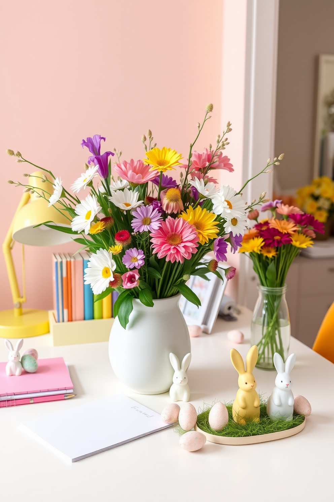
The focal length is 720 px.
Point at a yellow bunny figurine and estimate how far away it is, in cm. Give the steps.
Location: (246, 387)
Edges: (245, 422), (250, 347)
Size in the image = √((250 − 245)² + (422 − 347)²) = 75 px
Actual size ≈ 12.9 cm
Distance = focal length × actual size ÷ size in the image = 720 × 12.9 ÷ 75 = 123.8 cm
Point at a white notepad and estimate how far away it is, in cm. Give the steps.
Location: (95, 426)
Edges: (23, 428), (160, 416)
Size in the image = √((160 − 23)² + (428 − 416)²) = 138 px
Actual size ≈ 23.9 cm
Distance = focal length × actual size ÷ size in the image = 720 × 23.9 ÷ 138 = 124.7 cm
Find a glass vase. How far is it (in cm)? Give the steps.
Location: (270, 325)
Edges: (268, 369), (272, 288)
Size in the image = √((272 − 268)² + (369 − 288)²) = 81 px
Actual size ≈ 17.0 cm
Distance = focal length × actual size ÷ size in the image = 720 × 17.0 ÷ 81 = 151.1 cm
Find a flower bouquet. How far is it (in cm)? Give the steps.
Location: (273, 272)
Edges: (264, 368), (281, 201)
Size in the image = √((281 − 264)² + (368 − 201)²) = 168 px
Actual size ≈ 34.9 cm
Distance = focal length × actual size ÷ size in the image = 720 × 34.9 ÷ 168 = 149.6 cm
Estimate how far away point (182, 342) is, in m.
1.367
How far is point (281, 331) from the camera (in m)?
1.512
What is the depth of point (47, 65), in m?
1.892
